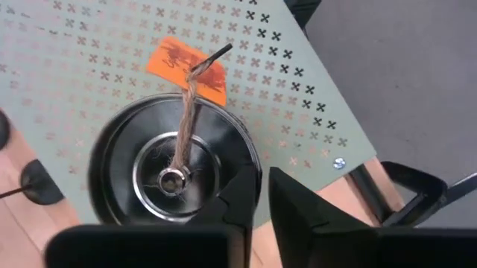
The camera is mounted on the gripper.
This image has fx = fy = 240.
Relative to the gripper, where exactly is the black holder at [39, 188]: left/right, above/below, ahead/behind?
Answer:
291 mm to the left, 132 mm down, 192 mm forward
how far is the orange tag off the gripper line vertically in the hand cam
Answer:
46 mm up
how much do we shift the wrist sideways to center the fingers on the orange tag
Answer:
59 mm to the left
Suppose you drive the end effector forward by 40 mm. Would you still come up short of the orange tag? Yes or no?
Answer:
yes
